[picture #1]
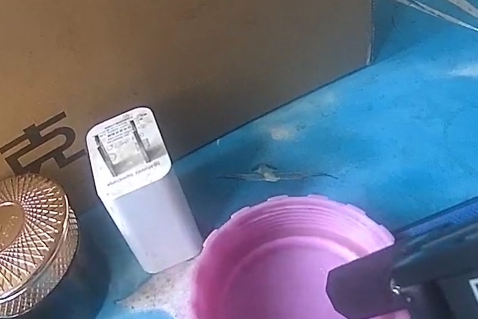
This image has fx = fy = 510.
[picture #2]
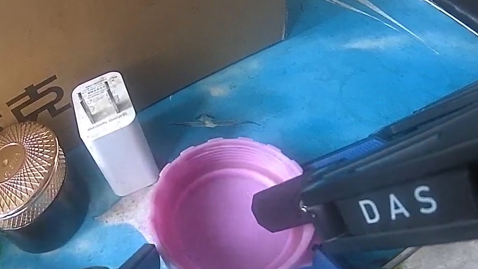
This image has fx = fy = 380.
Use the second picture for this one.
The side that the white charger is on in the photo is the left.
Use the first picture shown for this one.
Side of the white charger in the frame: left.
